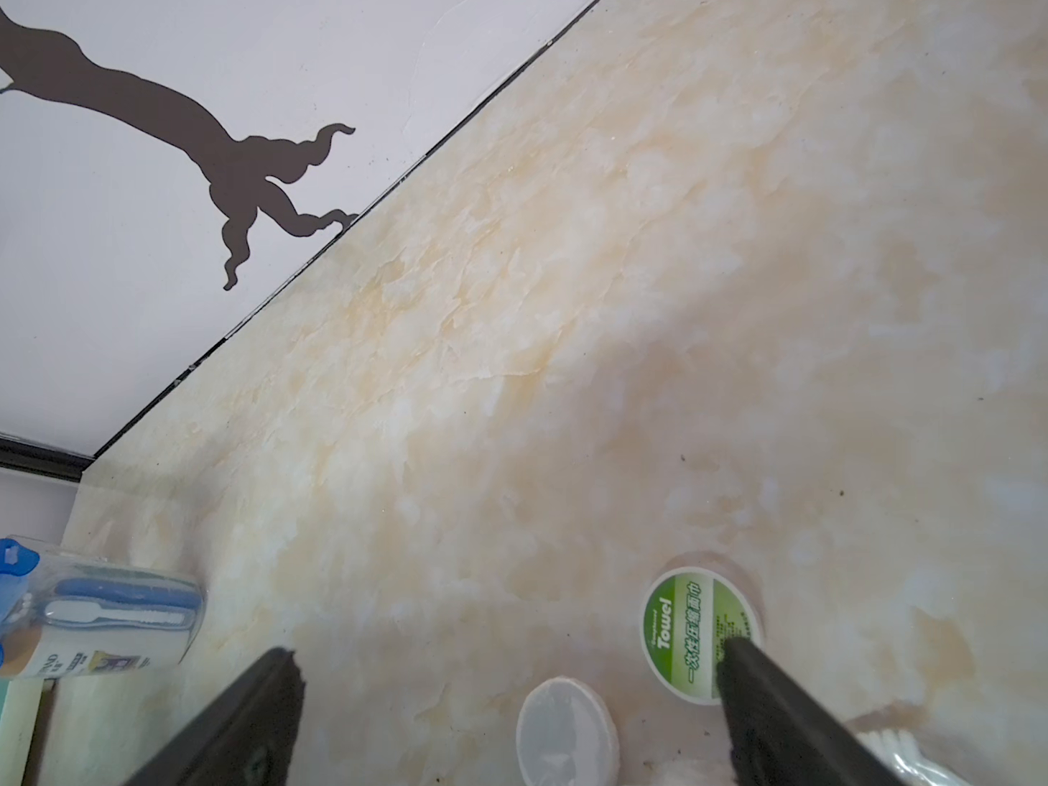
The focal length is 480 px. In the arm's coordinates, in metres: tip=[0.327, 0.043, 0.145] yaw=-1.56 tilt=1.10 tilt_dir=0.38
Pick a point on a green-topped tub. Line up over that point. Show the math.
Green-topped tub: pixel (702, 634)
Where the gripper would land: (709, 684)
Offset right in the image ≈ 0.000 m
Offset up in the image ≈ 0.017 m
Image right, in the arm's axes = (cos(yaw), sin(yaw)) = (cos(-1.56), sin(-1.56)) = (0.011, -1.000)
Image up, in the arm's axes = (-sin(yaw), cos(yaw)) = (1.000, 0.011)
Move = offset right × image right + offset up × image up = 0.000 × (0.011, -1.000) + 0.017 × (1.000, 0.011) = (0.017, 0.000) m
New position = tip + move = (0.327, 0.043) + (0.017, 0.000) = (0.344, 0.043) m
Distance to move = √(0.017² + 0.000²) = 0.017 m
Already lined up (within 0.02 m)? 0.017 < 0.02, so yes
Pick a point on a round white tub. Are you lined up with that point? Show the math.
Round white tub: pixel (566, 744)
Where the gripper would land: (709, 684)
Offset right in the image ≈ -0.063 m
Offset up in the image ≈ -0.021 m
Image right, in the arm's axes = (cos(yaw), sin(yaw)) = (cos(-1.56), sin(-1.56)) = (0.011, -1.000)
Image up, in the arm's axes = (-sin(yaw), cos(yaw)) = (1.000, 0.011)
Move = offset right × image right + offset up × image up = -0.063 × (0.011, -1.000) + (-0.021) × (1.000, 0.011) = (-0.022, 0.063) m
New position = tip + move = (0.327, 0.043) + (-0.022, 0.063) = (0.305, 0.106) m
Distance to move = √((-0.022)² + 0.063²) = 0.067 m
Lined up (within 0.02 m)? 0.067 ≥ 0.02, so no
